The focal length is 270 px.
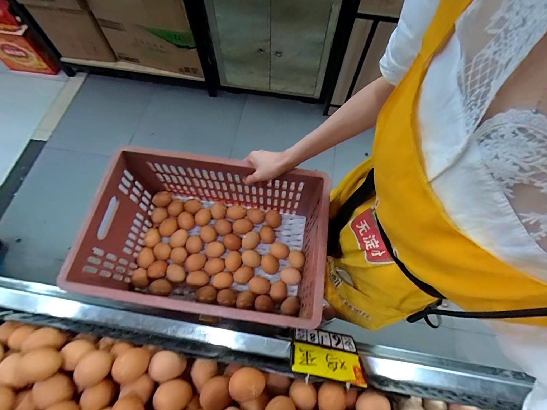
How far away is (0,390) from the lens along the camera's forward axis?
37.3 cm

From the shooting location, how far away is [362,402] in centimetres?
40.0

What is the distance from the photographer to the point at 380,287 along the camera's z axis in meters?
0.452

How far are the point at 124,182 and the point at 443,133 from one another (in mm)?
622

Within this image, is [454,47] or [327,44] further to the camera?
[327,44]

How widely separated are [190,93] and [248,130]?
47.3cm

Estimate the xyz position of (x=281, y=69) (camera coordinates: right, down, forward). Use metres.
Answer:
(0.043, -0.685, 1.361)

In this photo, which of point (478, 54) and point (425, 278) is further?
point (425, 278)

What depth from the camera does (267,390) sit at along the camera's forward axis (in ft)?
1.354

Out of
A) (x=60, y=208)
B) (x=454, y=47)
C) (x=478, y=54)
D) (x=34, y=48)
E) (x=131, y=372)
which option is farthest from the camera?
(x=34, y=48)

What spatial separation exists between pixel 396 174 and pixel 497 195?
0.300 feet

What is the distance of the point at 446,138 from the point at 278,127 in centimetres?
148.7

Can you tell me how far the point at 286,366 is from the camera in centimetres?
46.9

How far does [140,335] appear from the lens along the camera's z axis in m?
0.476

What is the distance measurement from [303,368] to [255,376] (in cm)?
7.6

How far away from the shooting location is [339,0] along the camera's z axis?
106.3cm

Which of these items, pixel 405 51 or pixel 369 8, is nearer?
pixel 405 51

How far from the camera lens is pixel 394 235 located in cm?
33.4

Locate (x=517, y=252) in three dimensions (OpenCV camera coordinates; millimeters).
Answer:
(163, 31, 179)

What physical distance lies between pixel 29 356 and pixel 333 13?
1.377m

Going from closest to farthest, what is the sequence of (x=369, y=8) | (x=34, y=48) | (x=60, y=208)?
(x=369, y=8), (x=60, y=208), (x=34, y=48)

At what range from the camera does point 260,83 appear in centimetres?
156.4

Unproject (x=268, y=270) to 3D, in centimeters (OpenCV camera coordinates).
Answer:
(-1.4, 16.9, 70.1)
